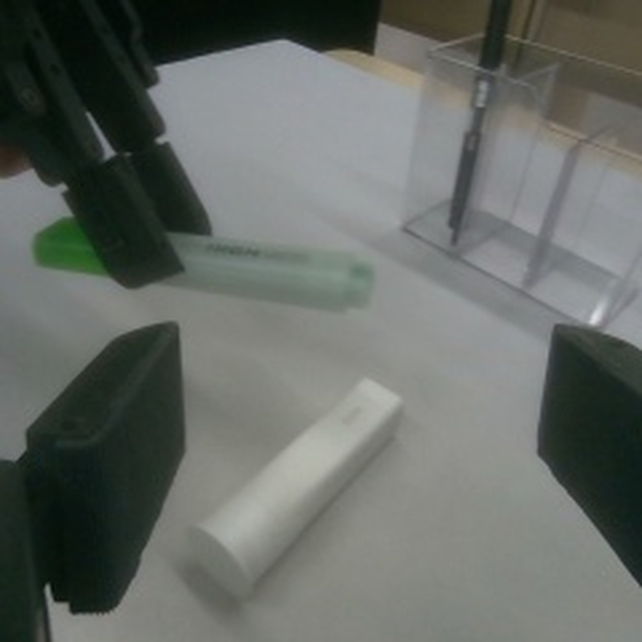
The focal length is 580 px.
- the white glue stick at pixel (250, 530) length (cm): 8.9
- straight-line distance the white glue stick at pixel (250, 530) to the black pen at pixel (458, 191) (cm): 20.8
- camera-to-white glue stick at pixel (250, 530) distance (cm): 17.0
